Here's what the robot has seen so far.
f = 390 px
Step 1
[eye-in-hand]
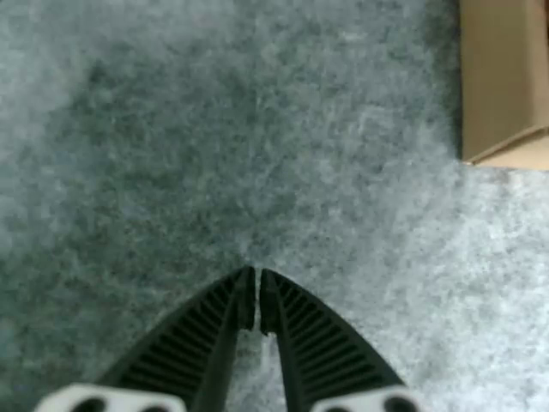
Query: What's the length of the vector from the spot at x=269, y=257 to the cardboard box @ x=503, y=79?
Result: 9.2 cm
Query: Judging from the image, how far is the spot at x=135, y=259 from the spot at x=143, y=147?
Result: 3.9 cm
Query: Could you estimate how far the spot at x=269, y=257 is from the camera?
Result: 13.3 cm
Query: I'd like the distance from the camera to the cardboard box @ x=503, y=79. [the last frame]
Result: 11.7 cm
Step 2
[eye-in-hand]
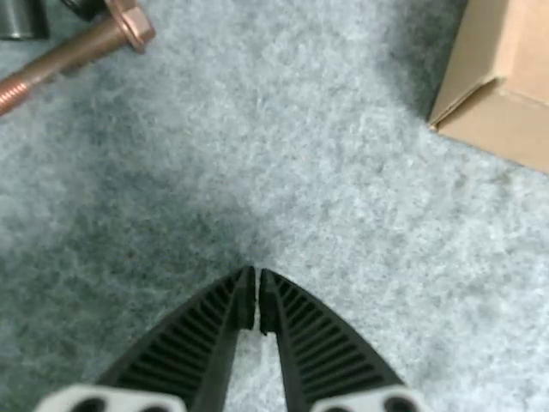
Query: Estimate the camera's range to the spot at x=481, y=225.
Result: 13.8 cm
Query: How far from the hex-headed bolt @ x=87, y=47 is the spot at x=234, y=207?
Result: 7.4 cm
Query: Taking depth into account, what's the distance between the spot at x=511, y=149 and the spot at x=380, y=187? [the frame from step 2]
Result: 4.5 cm
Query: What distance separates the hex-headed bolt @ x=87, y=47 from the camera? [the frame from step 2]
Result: 13.3 cm
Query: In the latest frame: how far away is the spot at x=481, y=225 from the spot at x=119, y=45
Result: 14.3 cm
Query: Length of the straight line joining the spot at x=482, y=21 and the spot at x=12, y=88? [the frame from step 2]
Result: 15.5 cm
